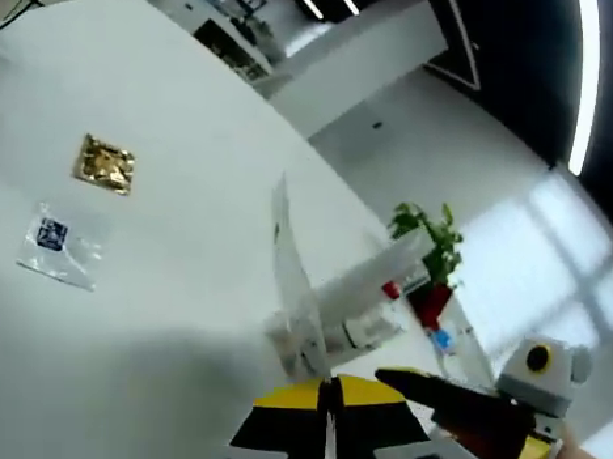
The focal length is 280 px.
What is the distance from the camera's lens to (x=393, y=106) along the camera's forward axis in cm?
338.2

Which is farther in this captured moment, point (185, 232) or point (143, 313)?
point (185, 232)

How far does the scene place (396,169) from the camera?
300.3cm

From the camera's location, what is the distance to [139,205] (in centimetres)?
22.9

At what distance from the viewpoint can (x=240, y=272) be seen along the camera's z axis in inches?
11.94

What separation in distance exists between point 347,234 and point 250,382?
0.655 metres

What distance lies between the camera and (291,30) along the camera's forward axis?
14.795ft

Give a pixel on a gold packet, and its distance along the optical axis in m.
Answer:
[106, 162], 0.214 m

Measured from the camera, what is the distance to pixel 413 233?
215mm

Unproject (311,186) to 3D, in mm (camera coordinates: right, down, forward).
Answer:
(13, -128, 814)

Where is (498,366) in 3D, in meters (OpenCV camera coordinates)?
(1.595, 1.123, 1.693)

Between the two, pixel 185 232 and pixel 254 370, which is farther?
pixel 185 232

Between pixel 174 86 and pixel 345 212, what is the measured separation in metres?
0.723

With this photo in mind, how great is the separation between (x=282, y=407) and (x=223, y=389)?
137mm

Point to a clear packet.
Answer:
(60, 241)

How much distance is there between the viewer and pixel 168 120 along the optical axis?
353 mm

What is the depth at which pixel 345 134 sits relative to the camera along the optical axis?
3.639 metres

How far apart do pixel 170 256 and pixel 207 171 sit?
0.574 ft

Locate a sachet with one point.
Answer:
[294,290]

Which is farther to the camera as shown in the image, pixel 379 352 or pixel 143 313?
pixel 379 352
